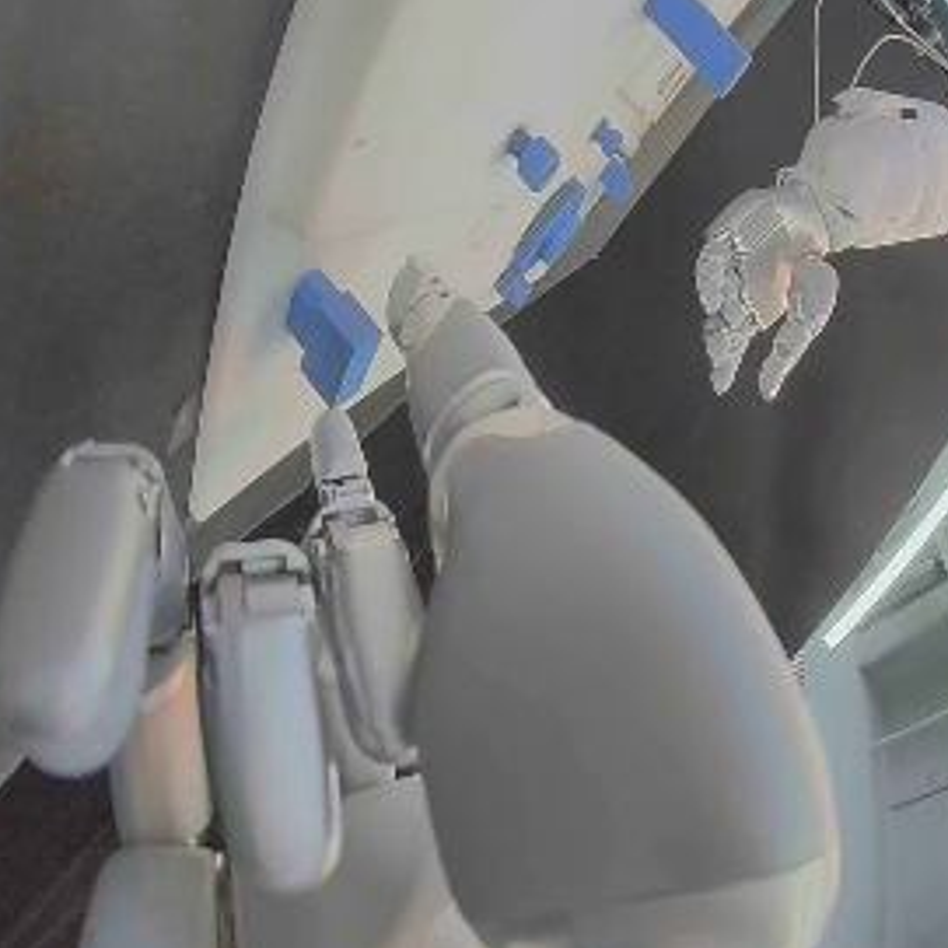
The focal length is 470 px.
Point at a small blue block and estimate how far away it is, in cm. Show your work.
Location: (334, 334)
Opposite edges: (302, 357), (362, 309)
Size in the image = √((362 - 302)² + (357 - 309)²) = 77 px
Physical size ≈ 2.0 cm
Depth = focal length · physical size / size in the image = 470 · 2.0 / 77 = 12.2 cm
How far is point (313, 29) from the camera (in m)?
0.060
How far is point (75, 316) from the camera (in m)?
0.063
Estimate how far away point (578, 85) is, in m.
0.141
